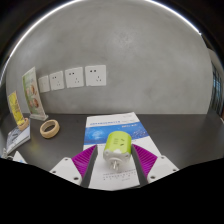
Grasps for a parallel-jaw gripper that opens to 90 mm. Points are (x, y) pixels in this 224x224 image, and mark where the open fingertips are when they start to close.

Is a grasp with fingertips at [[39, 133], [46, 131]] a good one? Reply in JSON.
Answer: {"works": true}

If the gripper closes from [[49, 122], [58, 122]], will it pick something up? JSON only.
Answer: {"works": false, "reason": "slips"}

